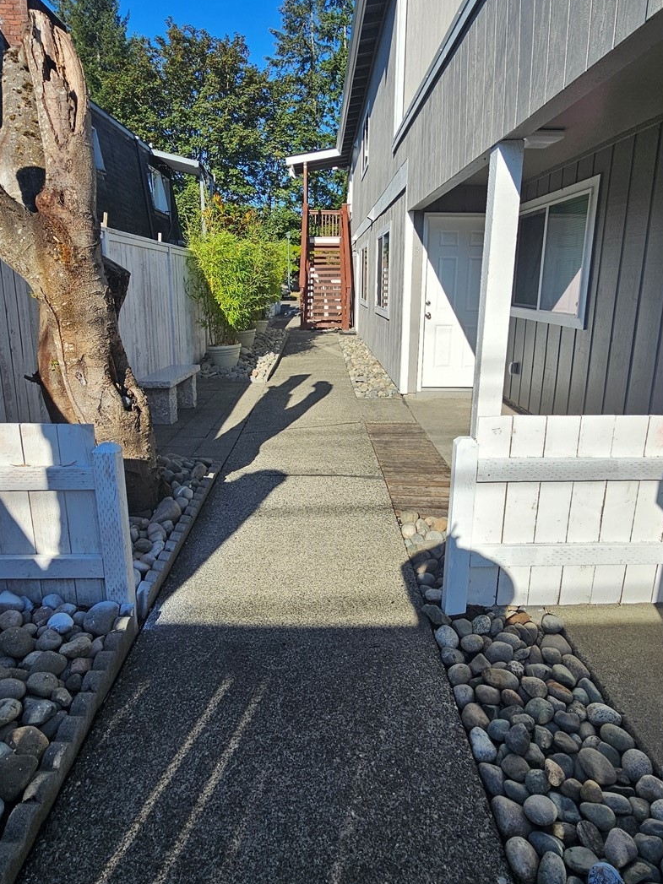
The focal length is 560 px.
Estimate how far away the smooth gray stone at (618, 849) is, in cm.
141.0
